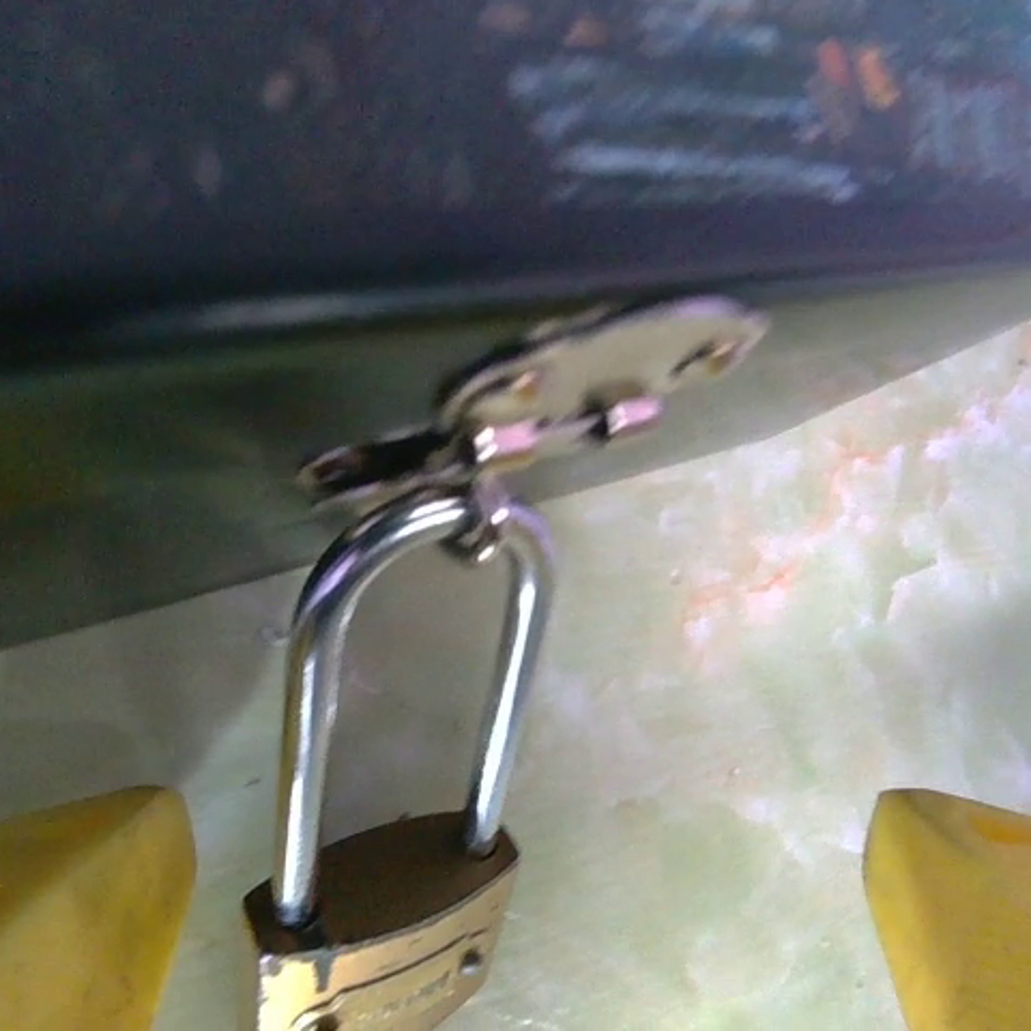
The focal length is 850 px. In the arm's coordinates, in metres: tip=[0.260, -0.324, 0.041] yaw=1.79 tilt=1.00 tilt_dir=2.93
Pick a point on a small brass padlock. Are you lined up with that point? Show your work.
Small brass padlock: pixel (381, 928)
Spot straight below the gripper: (419, 787)
Error right in the picture ≈ -0.016 m
Error up in the picture ≈ -0.015 m
Picture right, in the arm's axes = (cos(yaw), sin(yaw)) = (cos(1.79), sin(1.79)) = (-0.217, 0.976)
Picture up, in the arm's axes = (-sin(yaw), cos(yaw)) = (-0.976, -0.217)
Move = error right · picture right + error up · picture up = -0.016 · (-0.217, 0.976) + (-0.015) · (-0.976, -0.217) = (0.018, -0.012) m
Target = tip + move = (0.260, -0.324) + (0.018, -0.012) = (0.278, -0.336) m
Length of the move = √(0.018² + (-0.012)²) = 0.022 m
Lined up (within 0.02 m)? 0.022 ≥ 0.02, so no
